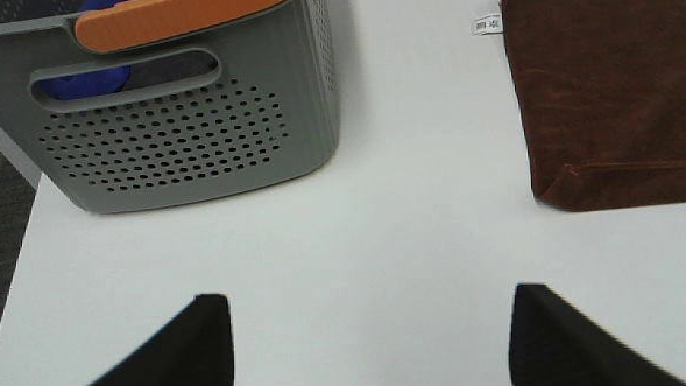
The orange-rimmed grey basket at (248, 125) — depth?
A: 162.1 cm
B: 42.3 cm
C: 82.8 cm
D: 21.6 cm

B

Compute the lateral displacement of the orange-rimmed grey basket from the center of the fingertips.
A: 8.1 cm to the right
B: 8.1 cm to the left

B

